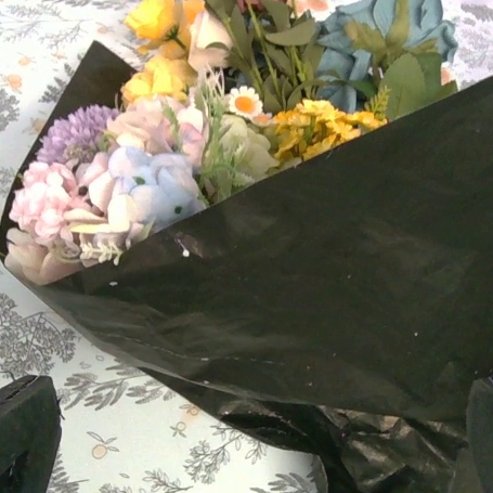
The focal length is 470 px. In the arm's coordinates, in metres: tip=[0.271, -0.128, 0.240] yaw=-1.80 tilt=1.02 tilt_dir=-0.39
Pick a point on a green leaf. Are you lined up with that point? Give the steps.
Green leaf: pixel (297, 35)
Where the gripper would land if lowered vertically: (175, 483)
Offset right in the picture ≈ 0.050 m
Offset up in the picture ≈ 0.263 m
Picture right, in the arm's axes = (cos(yaw), sin(yaw)) = (cos(-1.80), sin(-1.80)) = (-0.227, -0.974)
Picture up, in the arm's axes = (-sin(yaw), cos(yaw)) = (0.974, -0.227)
Move = offset right × picture right + offset up × picture up = 0.050 × (-0.227, -0.974) + 0.263 × (0.974, -0.227) = (0.245, -0.108) m
New position = tip + move = (0.271, -0.128) + (0.245, -0.108) = (0.516, -0.236) m
Distance to move = √(0.245² + (-0.108)²) = 0.268 m
Lined up (within 0.02 m)? 0.268 ≥ 0.02, so no
